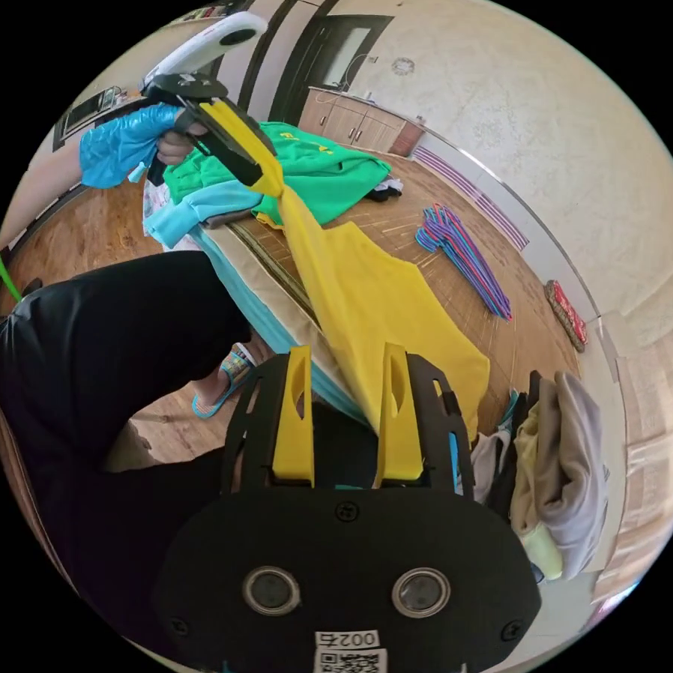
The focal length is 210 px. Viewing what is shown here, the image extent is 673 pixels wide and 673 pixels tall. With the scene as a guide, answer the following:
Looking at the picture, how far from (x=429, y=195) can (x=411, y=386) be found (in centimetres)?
114.9

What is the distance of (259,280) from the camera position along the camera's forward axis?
0.243 m

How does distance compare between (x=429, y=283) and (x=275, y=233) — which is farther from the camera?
(x=429, y=283)

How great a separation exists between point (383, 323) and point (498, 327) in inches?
15.87

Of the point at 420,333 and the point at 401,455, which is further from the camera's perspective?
the point at 420,333

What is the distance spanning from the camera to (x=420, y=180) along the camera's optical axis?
976 millimetres

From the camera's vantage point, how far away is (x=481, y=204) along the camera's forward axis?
1.256m

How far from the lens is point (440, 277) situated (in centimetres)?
42.4

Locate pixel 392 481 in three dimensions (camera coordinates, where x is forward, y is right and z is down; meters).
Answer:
(0.055, 0.017, 0.046)

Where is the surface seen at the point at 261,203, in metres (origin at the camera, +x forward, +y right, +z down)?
(0.288, -0.120, -0.212)

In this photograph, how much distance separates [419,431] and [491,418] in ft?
1.121

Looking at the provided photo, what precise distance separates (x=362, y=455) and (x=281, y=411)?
0.150 metres

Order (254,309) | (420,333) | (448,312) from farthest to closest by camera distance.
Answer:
(448,312) > (420,333) > (254,309)

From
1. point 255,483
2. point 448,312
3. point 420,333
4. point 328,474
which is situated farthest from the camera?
point 448,312

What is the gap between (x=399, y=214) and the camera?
1.702 ft

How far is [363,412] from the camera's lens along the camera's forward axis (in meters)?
0.207

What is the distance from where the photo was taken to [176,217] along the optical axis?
8.97 inches

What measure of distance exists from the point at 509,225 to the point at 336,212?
1714 mm

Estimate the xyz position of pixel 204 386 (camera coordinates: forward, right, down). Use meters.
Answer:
(0.495, -0.357, 0.129)

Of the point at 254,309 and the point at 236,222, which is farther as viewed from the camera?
the point at 236,222

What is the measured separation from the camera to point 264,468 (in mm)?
57

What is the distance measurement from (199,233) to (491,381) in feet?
1.839

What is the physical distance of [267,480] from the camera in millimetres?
54
